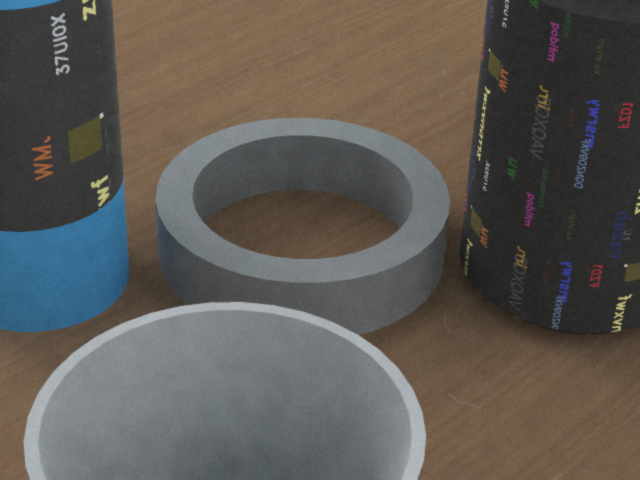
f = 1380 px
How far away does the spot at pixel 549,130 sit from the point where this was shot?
The depth is 0.409 metres.
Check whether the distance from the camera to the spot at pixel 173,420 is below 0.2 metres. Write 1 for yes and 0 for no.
0
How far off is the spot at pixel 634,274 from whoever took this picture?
Looks like 0.435 metres.
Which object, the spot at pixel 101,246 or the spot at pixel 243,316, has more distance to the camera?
The spot at pixel 101,246 lies farther out.
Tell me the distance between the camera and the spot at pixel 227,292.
Roughly 0.444 metres.
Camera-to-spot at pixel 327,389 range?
The camera is 0.328 metres from the spot at pixel 327,389.
